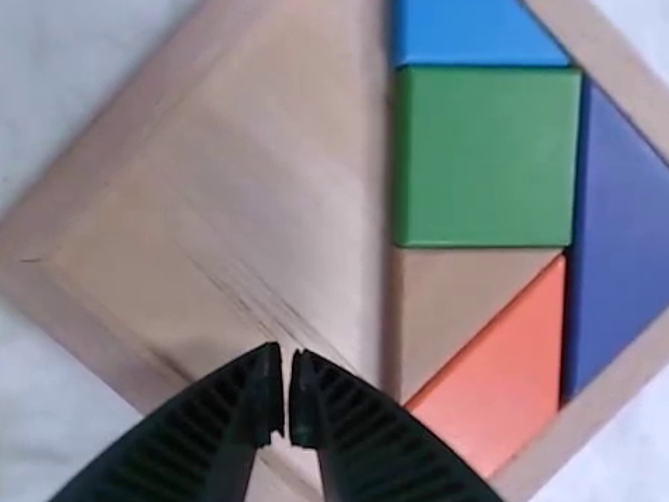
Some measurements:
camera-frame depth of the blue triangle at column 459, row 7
0.125 meters
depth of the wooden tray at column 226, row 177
0.129 meters
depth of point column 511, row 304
0.131 meters
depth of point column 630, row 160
0.130 meters
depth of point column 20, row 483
0.133 meters
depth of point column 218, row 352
0.132 meters
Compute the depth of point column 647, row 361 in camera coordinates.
0.136 meters
